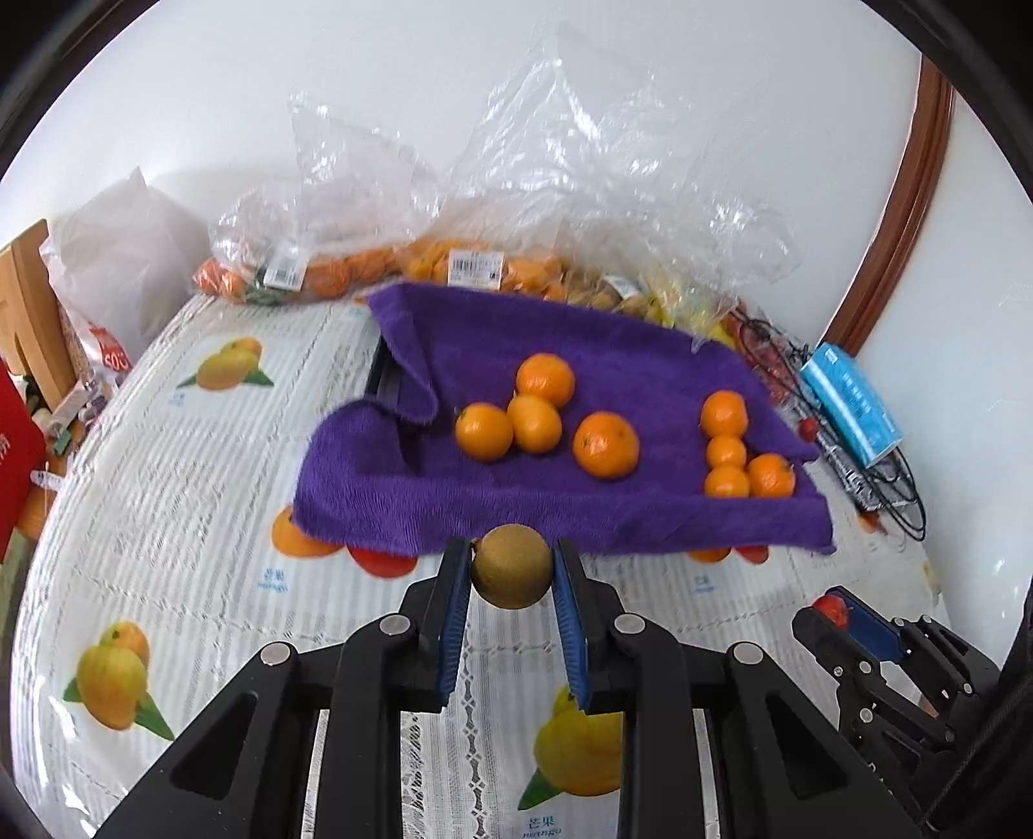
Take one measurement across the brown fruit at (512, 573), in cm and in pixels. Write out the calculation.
True size ≈ 2.5 cm
Opposite edges: (510, 609), (515, 524)
Apparent size = √((515 - 510)² + (609 - 524)²) = 85 px
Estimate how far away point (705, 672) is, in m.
0.064
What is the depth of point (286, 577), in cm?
16.7
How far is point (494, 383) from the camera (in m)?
0.288
